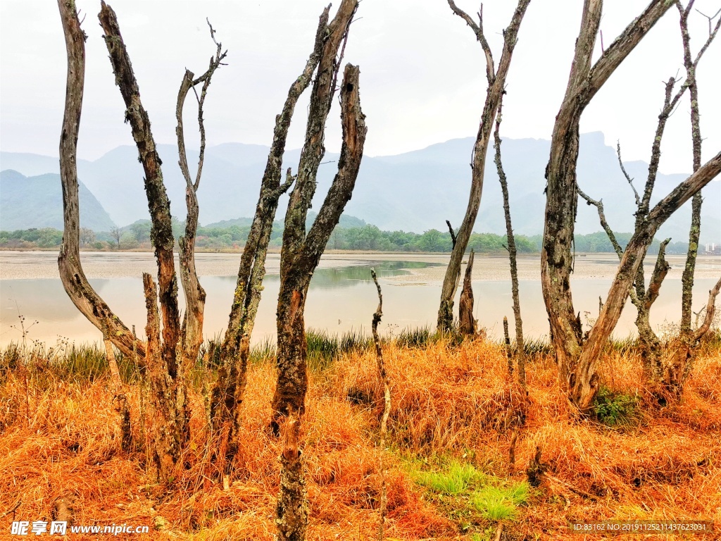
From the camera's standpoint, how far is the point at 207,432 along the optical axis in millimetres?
3057

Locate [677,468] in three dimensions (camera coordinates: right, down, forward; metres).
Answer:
(2.26, 1.41, 3.35)

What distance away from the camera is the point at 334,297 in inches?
510

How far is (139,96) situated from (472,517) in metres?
3.29

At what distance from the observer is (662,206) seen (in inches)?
148

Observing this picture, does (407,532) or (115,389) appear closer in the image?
(407,532)

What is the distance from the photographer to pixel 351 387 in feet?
15.8

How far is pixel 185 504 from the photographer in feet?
8.66

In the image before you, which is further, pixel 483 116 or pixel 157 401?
pixel 483 116

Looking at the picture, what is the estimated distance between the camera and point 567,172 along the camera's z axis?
4.26 metres

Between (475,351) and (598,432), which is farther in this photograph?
(475,351)

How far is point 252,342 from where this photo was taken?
751cm

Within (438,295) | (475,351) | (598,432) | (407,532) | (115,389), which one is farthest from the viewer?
(438,295)

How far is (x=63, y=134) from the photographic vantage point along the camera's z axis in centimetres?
422

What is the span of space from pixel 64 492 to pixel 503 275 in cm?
1982

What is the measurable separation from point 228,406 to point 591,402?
10.4ft

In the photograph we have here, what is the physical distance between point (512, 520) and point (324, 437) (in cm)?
141

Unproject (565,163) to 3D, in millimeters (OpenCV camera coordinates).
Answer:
(1859, -966, 4258)

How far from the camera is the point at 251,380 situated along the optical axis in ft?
14.5

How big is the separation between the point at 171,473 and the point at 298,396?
88 centimetres

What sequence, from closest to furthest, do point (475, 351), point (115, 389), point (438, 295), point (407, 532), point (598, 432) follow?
point (407, 532)
point (115, 389)
point (598, 432)
point (475, 351)
point (438, 295)

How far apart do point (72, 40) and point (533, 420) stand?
5203mm

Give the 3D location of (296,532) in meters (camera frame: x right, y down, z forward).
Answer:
(-0.28, 1.13, 2.03)
